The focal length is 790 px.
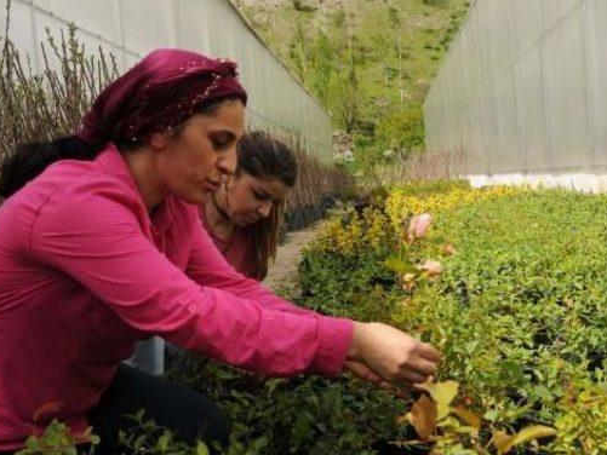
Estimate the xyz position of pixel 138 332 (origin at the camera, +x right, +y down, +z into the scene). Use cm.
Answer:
(-36, 23, 173)

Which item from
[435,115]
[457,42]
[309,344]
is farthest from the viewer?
[435,115]

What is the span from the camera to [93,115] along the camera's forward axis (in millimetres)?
1777

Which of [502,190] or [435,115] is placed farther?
[435,115]

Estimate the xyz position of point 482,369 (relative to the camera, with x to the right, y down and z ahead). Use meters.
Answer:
(0.39, 0.31, 1.72)

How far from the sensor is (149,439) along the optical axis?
2.09 m

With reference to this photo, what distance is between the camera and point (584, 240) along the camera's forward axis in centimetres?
425

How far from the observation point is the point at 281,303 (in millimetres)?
1942

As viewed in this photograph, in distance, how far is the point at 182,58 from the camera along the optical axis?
5.40 ft

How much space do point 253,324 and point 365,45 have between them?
6942 centimetres

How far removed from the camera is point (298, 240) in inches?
466

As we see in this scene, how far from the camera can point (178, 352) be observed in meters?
2.91

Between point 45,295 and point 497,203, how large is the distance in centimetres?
688

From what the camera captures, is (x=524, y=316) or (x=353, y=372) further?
(x=524, y=316)

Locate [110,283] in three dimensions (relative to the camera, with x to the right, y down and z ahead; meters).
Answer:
(-0.36, 0.11, 1.50)

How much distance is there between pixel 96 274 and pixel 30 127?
2419mm

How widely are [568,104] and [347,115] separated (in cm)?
4299

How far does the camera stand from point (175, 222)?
1.98m

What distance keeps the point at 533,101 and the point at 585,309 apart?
33.5 feet

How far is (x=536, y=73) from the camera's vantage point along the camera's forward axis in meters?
11.9

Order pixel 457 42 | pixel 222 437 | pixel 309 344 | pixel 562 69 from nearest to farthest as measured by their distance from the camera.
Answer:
pixel 309 344, pixel 222 437, pixel 562 69, pixel 457 42

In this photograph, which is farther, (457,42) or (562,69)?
(457,42)

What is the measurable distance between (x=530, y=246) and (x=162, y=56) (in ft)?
9.63
